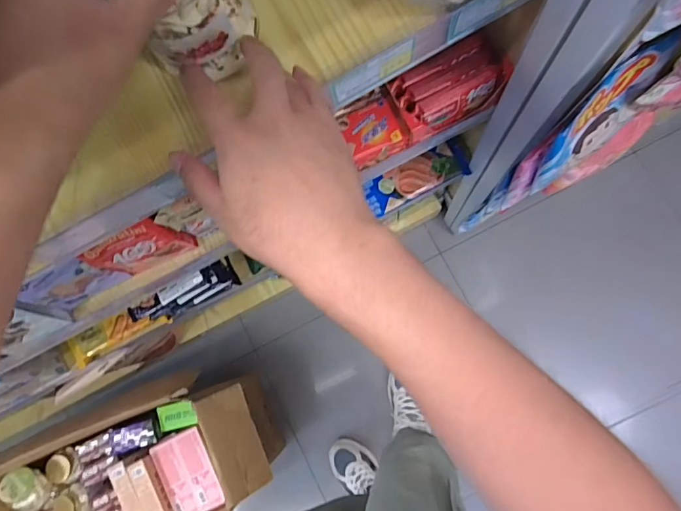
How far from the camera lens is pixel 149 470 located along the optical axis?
1.007m

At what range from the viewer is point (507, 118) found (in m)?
0.578

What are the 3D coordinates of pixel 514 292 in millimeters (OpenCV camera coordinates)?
(756, 162, 1974)

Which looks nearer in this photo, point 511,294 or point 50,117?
point 50,117

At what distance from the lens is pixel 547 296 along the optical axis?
1.839m

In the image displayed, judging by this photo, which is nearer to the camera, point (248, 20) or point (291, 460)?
point (248, 20)

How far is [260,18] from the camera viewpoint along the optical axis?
0.363 metres

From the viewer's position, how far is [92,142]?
368 millimetres

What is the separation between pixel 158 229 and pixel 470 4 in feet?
1.255

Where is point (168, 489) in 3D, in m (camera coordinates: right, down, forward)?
(-0.377, 0.514, 0.999)

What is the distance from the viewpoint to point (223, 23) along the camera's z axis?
31.4cm

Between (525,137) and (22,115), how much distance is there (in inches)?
20.44

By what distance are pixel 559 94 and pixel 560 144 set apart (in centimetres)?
5.1

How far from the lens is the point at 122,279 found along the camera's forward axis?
1.940ft

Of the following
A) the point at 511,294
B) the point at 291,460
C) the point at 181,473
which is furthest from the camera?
the point at 511,294

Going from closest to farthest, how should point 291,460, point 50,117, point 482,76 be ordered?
point 50,117
point 482,76
point 291,460

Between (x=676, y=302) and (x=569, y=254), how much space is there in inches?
14.49

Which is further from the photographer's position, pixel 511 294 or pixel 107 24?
pixel 511 294

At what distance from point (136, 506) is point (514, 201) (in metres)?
0.987

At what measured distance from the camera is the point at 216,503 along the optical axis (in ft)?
3.219

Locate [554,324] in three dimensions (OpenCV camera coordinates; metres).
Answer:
(0.876, 0.282, 1.861)

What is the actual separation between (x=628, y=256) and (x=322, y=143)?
1.540 m

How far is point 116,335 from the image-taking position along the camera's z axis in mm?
849
